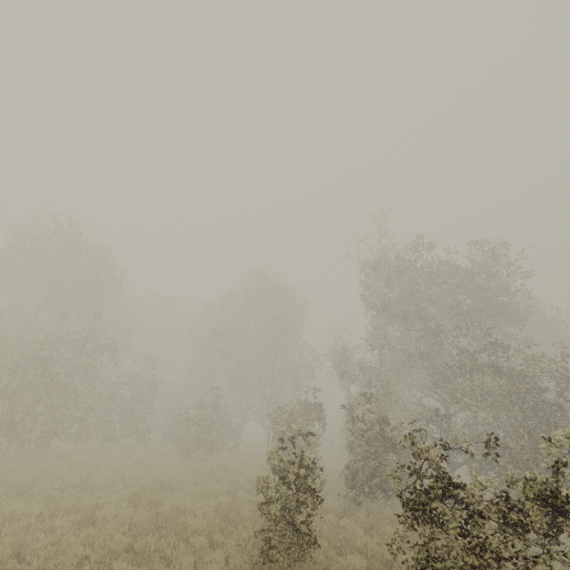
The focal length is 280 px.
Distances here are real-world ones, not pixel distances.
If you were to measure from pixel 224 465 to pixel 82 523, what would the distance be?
10932 millimetres

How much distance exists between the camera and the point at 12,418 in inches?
511

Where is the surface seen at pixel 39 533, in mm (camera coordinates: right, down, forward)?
(-6238, 6306, 7246)

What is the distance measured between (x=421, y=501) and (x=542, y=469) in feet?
35.0

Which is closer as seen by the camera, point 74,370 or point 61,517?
point 61,517

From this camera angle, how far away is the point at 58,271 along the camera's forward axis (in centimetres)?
1948

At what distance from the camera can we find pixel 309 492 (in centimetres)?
611

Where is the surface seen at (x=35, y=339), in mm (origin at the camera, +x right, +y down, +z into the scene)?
(-12799, 2806, 14602)

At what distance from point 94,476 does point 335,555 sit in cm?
1063

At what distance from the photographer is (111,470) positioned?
1269 cm

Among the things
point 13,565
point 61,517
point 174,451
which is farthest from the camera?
point 174,451

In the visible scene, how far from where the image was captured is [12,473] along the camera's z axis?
10.6 metres

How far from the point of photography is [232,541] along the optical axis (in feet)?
26.2

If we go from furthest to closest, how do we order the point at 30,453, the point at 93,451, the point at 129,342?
1. the point at 129,342
2. the point at 93,451
3. the point at 30,453

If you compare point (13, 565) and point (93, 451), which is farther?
point (93, 451)

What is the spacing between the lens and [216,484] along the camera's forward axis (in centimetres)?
1209

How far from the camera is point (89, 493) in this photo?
33.6ft

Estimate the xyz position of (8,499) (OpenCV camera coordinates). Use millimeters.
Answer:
(-8445, 6541, 8703)

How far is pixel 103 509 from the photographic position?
812 centimetres

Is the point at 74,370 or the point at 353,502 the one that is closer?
the point at 353,502

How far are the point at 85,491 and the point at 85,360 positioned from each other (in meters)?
6.92

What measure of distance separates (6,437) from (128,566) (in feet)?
41.2

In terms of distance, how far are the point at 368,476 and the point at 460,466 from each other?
672 centimetres
